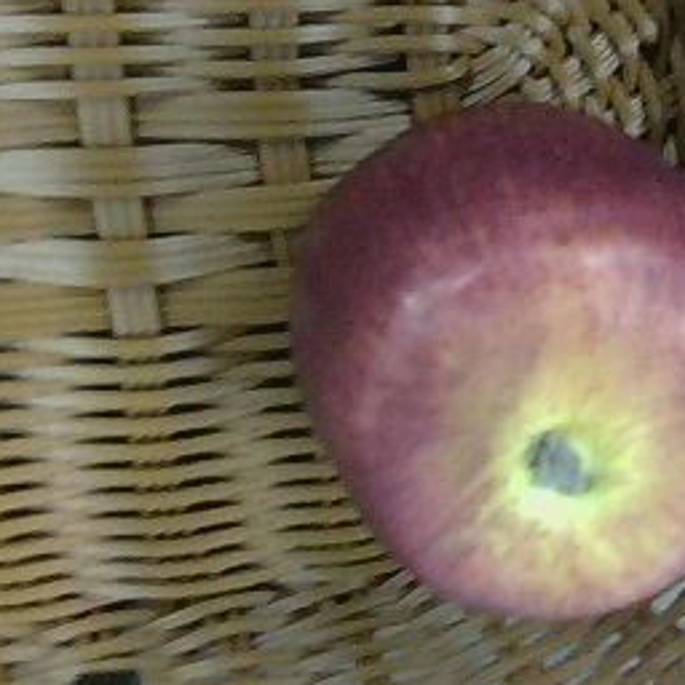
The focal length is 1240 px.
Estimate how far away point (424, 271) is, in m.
0.178
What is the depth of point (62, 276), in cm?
22.5
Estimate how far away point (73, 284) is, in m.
0.226
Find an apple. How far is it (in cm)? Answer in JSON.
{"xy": [533, 351], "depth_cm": 17.4}
